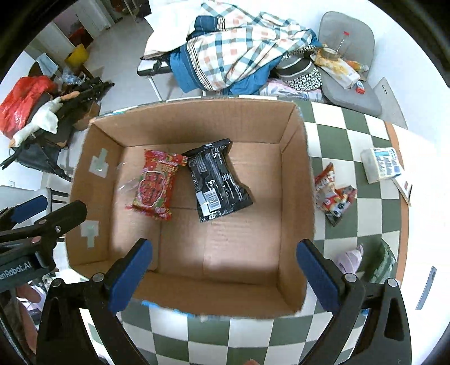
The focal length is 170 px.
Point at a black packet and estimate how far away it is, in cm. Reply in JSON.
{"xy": [219, 195], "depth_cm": 25.5}
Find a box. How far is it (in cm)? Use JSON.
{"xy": [233, 265], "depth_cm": 24.9}
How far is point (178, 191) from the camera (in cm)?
27.9
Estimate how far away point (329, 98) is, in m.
0.632
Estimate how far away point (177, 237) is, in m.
0.266
